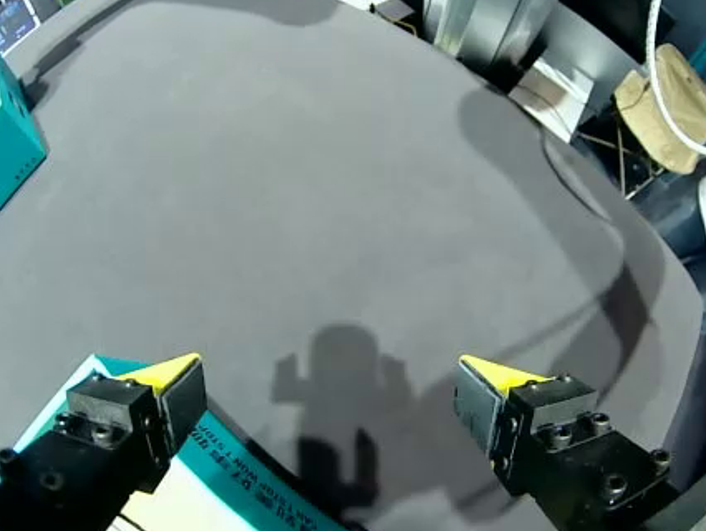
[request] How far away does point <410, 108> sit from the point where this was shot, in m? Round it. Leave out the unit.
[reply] 0.46
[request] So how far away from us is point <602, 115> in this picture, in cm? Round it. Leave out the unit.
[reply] 135
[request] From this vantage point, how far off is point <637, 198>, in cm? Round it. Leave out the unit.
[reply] 140
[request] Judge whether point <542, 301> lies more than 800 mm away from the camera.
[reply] no
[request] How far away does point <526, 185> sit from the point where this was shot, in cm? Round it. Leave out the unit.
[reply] 44
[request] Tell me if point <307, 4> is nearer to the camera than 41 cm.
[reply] no
